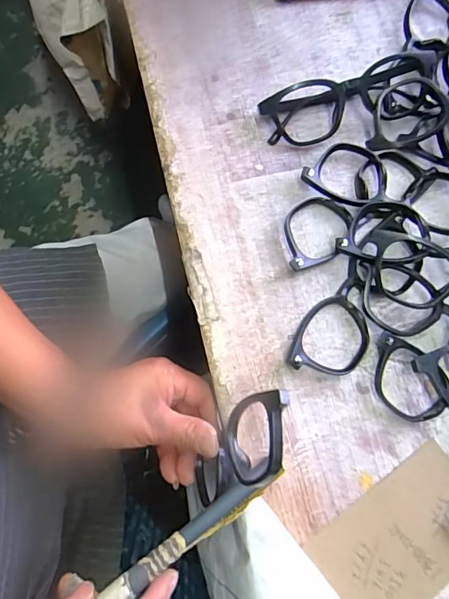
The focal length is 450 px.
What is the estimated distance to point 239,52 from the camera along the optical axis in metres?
0.362

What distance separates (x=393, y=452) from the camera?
32.6cm

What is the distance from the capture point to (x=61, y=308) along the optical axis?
471 millimetres

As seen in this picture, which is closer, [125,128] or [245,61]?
[245,61]

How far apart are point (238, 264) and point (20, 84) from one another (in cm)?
109.1

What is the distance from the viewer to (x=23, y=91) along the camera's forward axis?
43.44 inches

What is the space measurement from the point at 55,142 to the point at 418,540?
1.102 metres

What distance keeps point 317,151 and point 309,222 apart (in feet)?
0.200

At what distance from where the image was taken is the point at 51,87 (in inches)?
43.87

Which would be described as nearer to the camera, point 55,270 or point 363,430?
point 363,430

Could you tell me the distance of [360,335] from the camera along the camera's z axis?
1.101ft

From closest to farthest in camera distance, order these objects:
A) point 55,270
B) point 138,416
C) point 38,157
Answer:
point 138,416
point 55,270
point 38,157

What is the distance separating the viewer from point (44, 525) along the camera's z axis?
0.374 meters

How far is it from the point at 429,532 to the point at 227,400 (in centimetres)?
15.8

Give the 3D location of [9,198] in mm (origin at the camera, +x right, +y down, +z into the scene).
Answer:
(-523, -248, 1062)

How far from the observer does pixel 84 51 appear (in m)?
0.535

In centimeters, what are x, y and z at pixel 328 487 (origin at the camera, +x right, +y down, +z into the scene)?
(6.9, 12.4, 31.9)

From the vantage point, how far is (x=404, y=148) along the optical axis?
34.9 cm

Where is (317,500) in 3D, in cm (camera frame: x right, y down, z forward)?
(6.1, 13.1, 31.7)

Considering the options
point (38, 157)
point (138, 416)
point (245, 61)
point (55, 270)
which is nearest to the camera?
point (138, 416)

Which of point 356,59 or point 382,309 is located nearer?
point 382,309

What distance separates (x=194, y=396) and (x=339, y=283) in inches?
5.41

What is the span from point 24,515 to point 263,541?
0.181 m
